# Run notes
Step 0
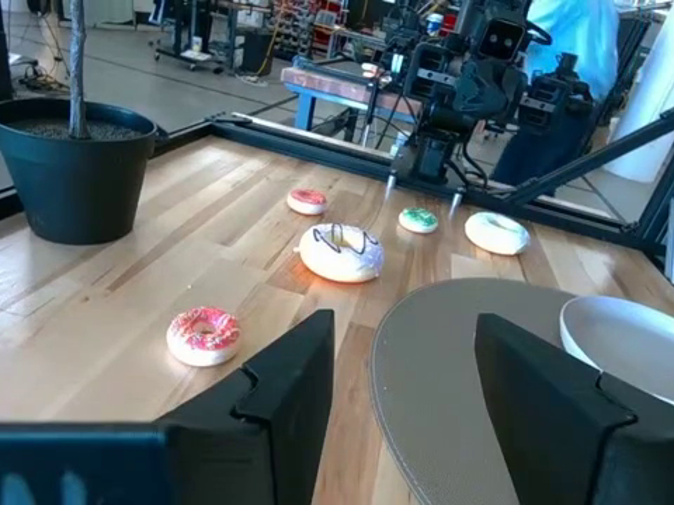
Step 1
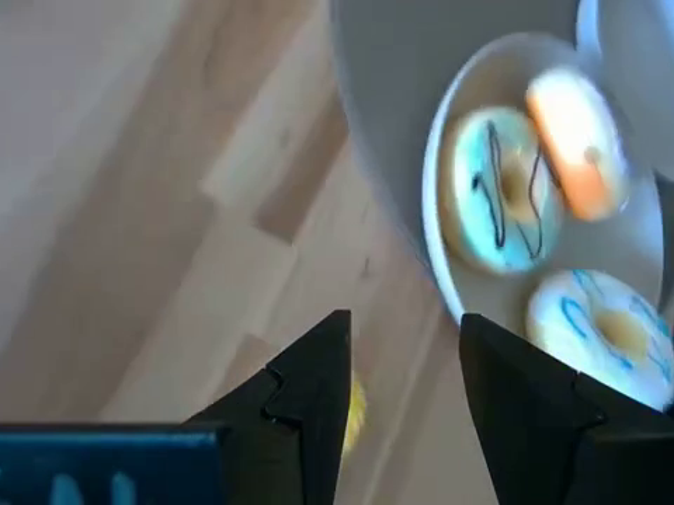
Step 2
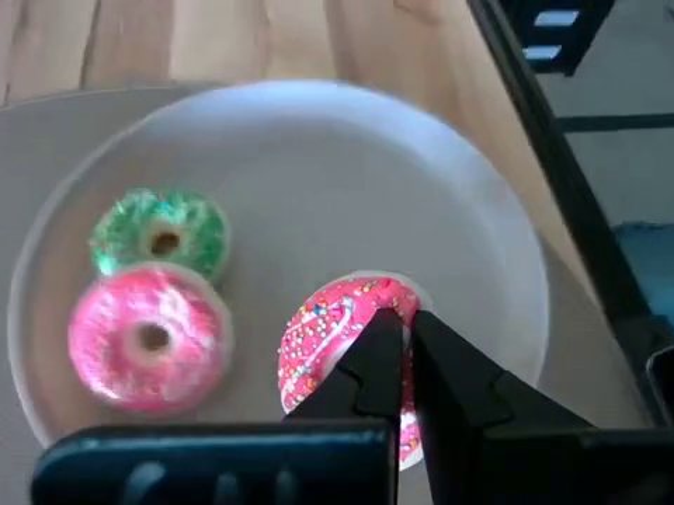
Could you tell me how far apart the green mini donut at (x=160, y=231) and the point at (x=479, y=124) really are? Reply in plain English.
Best guess: 16.1 cm.
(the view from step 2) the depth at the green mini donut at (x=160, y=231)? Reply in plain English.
It's roughly 17.2 cm from the lens.
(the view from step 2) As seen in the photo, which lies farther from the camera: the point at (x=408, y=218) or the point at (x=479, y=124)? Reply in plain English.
The point at (x=479, y=124) is the more distant one.
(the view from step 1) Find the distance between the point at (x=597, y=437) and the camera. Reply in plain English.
The point at (x=597, y=437) sits about 5.3 cm away.
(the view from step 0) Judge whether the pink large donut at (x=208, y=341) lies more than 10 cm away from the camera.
Yes.
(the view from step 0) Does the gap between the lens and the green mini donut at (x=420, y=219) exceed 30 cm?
Yes.
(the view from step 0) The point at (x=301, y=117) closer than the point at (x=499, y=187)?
No.
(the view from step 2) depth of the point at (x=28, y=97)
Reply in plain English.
22.4 cm from the camera.
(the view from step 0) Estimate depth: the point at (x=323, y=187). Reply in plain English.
66.3 cm or so.
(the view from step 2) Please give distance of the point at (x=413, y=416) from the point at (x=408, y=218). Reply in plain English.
I get 11.2 cm.
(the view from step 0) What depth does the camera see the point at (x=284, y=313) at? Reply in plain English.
Depth: 37.4 cm.
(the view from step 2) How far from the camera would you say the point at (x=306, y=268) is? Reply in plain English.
18.0 cm or so.
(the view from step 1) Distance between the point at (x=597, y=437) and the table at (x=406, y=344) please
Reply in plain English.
I get 16.2 cm.
